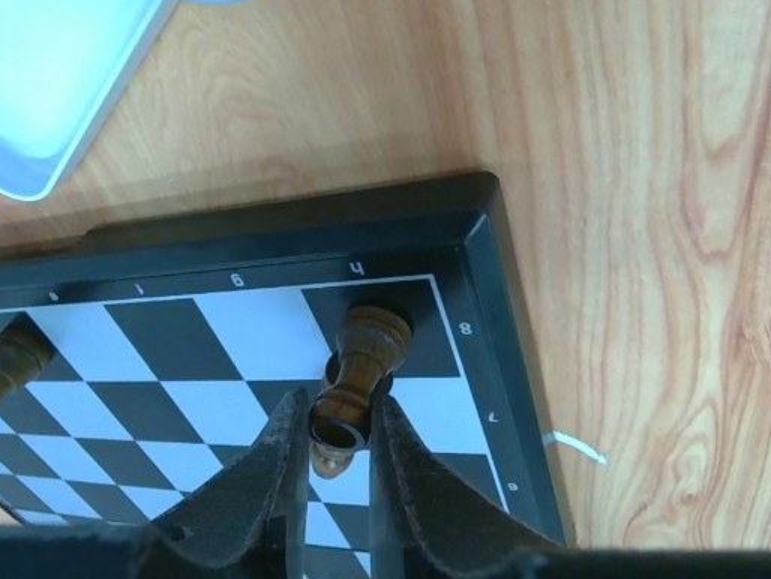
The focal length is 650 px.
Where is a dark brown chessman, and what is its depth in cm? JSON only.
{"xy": [357, 372], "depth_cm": 14.3}
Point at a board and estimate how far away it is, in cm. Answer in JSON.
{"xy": [480, 245], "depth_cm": 13.1}
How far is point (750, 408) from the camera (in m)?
0.161
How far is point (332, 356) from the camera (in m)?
0.157
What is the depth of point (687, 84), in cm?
11.3
